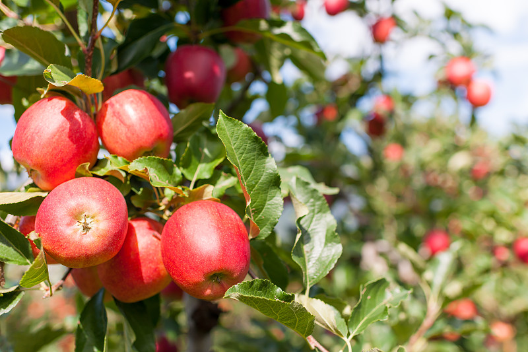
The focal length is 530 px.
distance from the green leaf seen at [253, 174] to the ripe red apple seen at [206, 249]? Answer: The green leaf seen at [253, 174] and the ripe red apple seen at [206, 249] sit about 6.9 centimeters from each other.
distance from the point at [263, 162] to the point at [6, 250]? Answer: The point at [263, 162] and the point at [6, 250] sit about 19.3 centimeters from each other.
distance from the point at [257, 181] to the point at [113, 125]? Answer: The point at [257, 181] and the point at [113, 125] sit about 12.4 centimeters from each other.
